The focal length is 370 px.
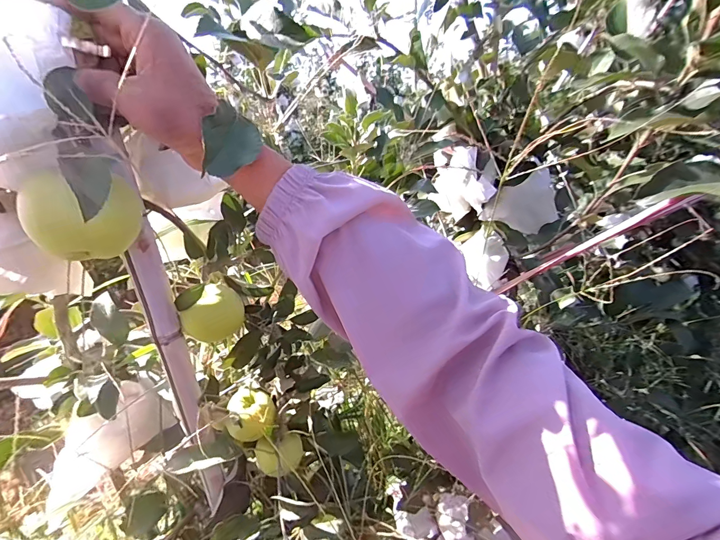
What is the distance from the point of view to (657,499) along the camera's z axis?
173mm

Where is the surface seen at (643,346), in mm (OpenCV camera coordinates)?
(824, 222, 1074)

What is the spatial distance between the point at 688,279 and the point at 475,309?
6.036 ft

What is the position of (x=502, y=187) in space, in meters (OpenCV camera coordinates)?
(0.259, -0.150, 0.672)

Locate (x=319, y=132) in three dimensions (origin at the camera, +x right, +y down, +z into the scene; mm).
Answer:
(-56, -189, 507)

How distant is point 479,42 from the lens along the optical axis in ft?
2.222

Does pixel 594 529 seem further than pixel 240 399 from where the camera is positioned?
No

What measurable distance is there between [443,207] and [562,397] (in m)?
0.676

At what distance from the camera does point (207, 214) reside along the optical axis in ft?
1.403

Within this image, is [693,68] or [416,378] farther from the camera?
[693,68]

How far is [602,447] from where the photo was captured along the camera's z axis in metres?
0.195

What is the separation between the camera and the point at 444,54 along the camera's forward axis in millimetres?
725

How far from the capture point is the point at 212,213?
43.1 cm

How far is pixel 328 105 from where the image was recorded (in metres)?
0.524

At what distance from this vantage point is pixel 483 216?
0.739 meters

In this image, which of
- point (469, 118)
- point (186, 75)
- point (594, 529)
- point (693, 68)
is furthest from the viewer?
point (469, 118)

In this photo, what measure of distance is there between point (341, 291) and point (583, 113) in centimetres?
63.1

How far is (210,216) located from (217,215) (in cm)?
1.2

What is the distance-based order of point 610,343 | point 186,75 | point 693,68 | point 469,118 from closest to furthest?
point 186,75
point 693,68
point 469,118
point 610,343

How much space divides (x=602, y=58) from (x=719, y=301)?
1645 millimetres

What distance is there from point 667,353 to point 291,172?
4.172 feet

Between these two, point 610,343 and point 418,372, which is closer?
point 418,372

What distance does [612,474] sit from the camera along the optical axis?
0.609 ft
